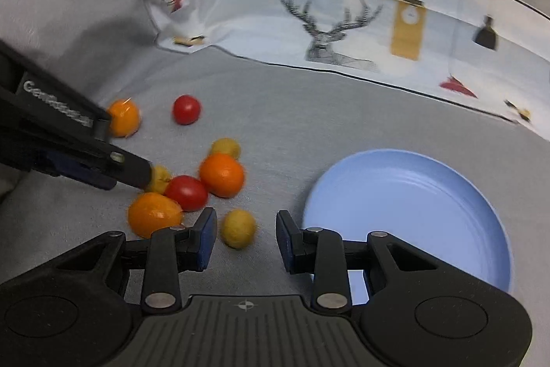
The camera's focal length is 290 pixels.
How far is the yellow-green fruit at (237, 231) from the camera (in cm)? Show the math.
Physical span ≈ 3.0 cm
Opposite edges: (233, 248), (243, 209)
Apparent span = √((243 − 233)² + (248 − 209)²) = 40 px
Distance from the camera = focal length × physical span / apparent span = 290 × 3.0 / 40 = 21.8 cm
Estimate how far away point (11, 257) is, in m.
0.178
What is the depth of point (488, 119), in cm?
34.1
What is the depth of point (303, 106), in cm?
34.8
